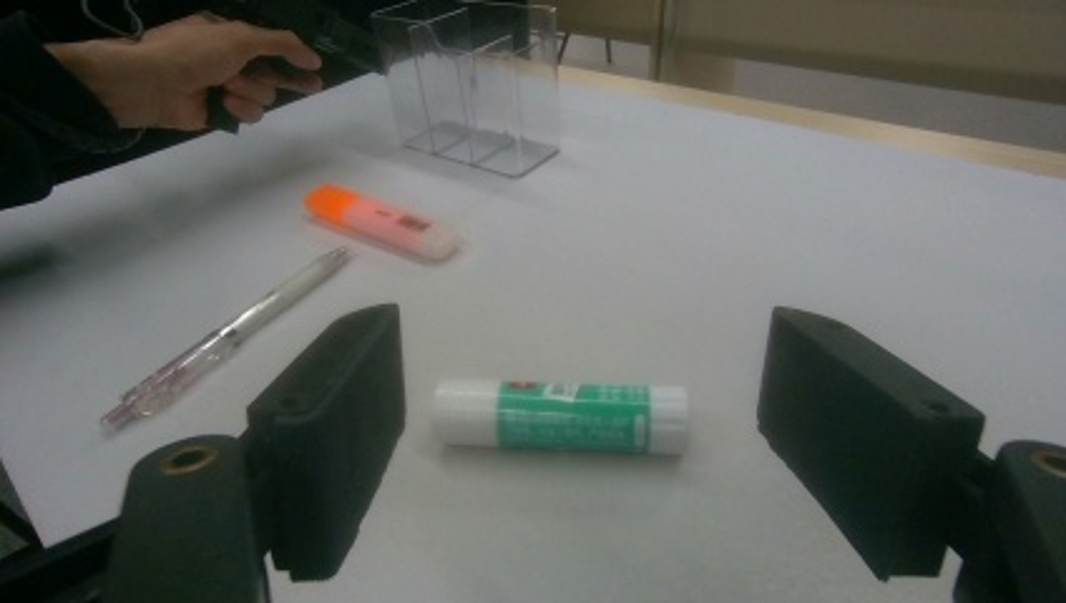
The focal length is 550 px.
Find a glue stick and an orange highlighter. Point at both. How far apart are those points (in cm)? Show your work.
Glue stick: pixel (491, 413), depth ≈ 20.4 cm
Orange highlighter: pixel (338, 207), depth ≈ 35.5 cm
Difference across the image ≈ 15.1 cm
Depth difference = 35.5 − 20.4 = 15.1 cm
Straight-line distance = √(difference across the image² + depth difference²) = √(15.1² + 15.1²) = 21.4 cm
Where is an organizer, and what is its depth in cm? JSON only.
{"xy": [468, 51], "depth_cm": 38.5}
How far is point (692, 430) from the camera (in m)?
0.220
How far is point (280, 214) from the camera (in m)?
0.378
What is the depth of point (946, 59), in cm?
134.0
